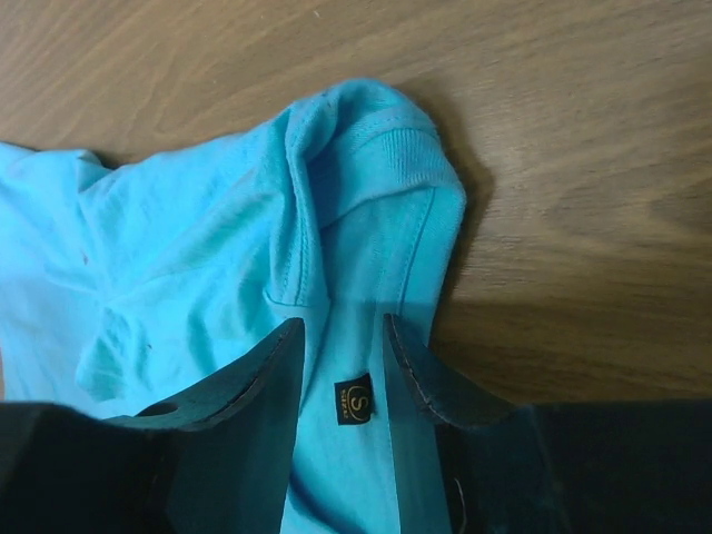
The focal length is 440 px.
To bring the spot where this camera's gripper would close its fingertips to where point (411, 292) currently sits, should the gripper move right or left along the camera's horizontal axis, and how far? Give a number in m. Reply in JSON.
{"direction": "right", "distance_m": 0.022}

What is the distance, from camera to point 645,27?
9.4 centimetres

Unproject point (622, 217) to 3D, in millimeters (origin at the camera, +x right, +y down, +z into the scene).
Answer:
(63, -13, 104)

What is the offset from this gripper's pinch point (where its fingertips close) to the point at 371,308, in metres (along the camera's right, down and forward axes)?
(0.010, -0.006, 0.003)

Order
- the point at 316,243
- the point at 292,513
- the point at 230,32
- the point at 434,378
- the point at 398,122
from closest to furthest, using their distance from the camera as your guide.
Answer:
the point at 434,378, the point at 398,122, the point at 316,243, the point at 230,32, the point at 292,513

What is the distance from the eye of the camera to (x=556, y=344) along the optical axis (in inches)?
4.75

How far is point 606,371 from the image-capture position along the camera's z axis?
4.49 inches

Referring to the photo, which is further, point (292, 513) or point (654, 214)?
point (292, 513)

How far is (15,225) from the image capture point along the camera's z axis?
0.373 meters

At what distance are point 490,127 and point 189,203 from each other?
13.3 centimetres

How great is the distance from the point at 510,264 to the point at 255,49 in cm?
12.5

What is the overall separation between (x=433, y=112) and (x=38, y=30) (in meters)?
0.306

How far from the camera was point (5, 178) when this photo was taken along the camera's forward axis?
0.358 m

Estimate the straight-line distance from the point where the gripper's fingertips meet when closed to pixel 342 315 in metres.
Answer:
0.011

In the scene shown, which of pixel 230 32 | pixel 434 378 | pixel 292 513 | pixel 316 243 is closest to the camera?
pixel 434 378

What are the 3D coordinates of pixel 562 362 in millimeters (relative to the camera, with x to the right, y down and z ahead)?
(56, 25, 121)

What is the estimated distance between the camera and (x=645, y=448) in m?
0.031

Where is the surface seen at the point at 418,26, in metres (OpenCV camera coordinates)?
(0.017, -0.070, 0.126)

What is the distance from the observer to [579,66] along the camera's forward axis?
103 millimetres

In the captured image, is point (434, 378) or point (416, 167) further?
point (416, 167)

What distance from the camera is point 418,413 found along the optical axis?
0.071 metres

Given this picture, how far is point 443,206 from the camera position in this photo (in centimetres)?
12.7

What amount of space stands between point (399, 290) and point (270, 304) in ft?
0.175

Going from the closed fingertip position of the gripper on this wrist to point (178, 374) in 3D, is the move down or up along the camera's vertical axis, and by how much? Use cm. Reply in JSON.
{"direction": "down", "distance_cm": 3.7}

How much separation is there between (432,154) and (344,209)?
0.122ft

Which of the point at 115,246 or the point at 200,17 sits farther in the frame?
the point at 115,246

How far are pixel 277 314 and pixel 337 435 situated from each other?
0.056 metres
